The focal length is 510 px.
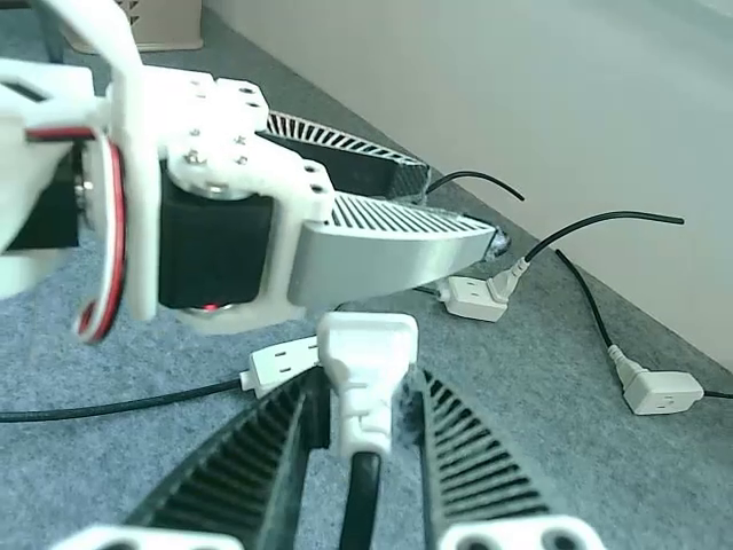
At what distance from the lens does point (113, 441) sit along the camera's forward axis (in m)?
0.27

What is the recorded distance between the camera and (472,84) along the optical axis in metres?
0.51

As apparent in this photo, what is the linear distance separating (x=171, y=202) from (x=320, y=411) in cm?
5.5

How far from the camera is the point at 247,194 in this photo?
0.12 meters

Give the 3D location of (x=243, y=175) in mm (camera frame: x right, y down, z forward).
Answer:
(-30, -22, 113)

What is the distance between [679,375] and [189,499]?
0.40m

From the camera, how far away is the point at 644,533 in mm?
323

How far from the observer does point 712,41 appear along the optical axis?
37.0 cm

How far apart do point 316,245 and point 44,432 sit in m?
0.23

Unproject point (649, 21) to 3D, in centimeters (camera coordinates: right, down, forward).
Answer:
(20.4, -19.2, 39.1)

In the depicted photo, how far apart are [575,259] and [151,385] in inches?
15.55

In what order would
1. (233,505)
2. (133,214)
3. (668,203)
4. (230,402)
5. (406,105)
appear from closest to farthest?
1. (233,505)
2. (133,214)
3. (230,402)
4. (668,203)
5. (406,105)

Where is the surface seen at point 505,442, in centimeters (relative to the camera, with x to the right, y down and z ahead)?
(2.3, 3.1, 9.6)

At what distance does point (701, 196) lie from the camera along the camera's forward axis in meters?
0.42

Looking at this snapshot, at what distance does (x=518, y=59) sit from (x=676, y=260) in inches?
8.94

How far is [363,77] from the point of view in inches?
23.10

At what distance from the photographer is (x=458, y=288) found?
1.310 ft

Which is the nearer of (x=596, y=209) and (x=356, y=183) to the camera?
(x=356, y=183)

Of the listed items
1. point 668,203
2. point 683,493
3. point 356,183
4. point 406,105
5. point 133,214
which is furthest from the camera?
point 406,105

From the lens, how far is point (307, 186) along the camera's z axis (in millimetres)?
119

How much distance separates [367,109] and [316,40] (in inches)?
4.04

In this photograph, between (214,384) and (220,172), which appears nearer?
(220,172)

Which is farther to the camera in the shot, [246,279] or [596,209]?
[596,209]
